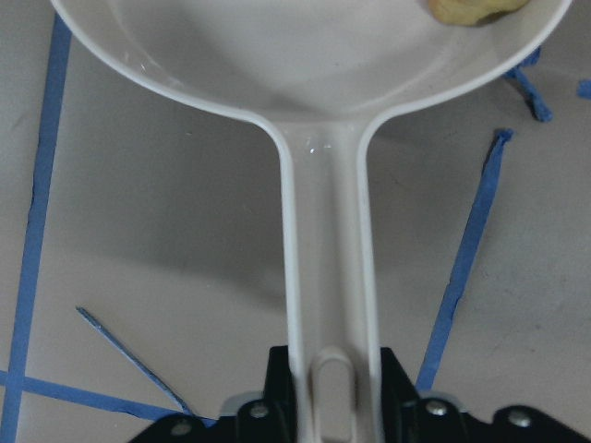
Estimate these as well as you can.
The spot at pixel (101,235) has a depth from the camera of 23.8 cm.
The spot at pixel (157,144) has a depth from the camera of 23.0 cm.
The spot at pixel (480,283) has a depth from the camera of 24.1 cm.
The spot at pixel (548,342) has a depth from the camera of 24.7 cm.
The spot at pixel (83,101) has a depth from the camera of 22.6 cm.
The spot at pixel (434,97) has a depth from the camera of 17.5 cm.
